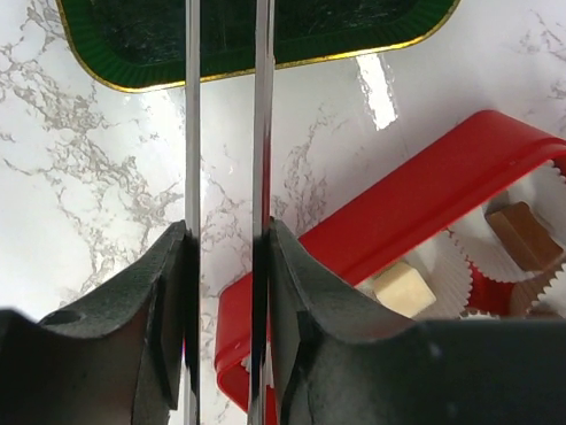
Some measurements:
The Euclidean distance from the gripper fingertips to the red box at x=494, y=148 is 5 inches.
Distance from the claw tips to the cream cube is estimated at 6 inches.
